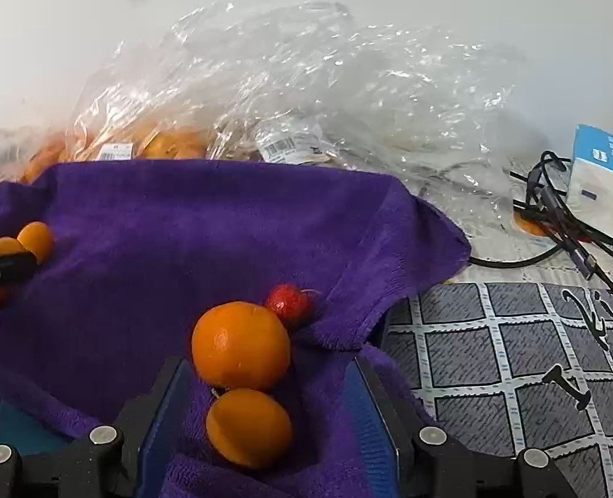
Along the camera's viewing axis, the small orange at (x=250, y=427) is five inches out.
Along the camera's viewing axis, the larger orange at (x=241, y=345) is five inches out.
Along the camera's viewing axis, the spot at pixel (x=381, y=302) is six inches out.
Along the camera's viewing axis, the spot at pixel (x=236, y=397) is five inches out.
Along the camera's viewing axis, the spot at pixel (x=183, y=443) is five inches out.
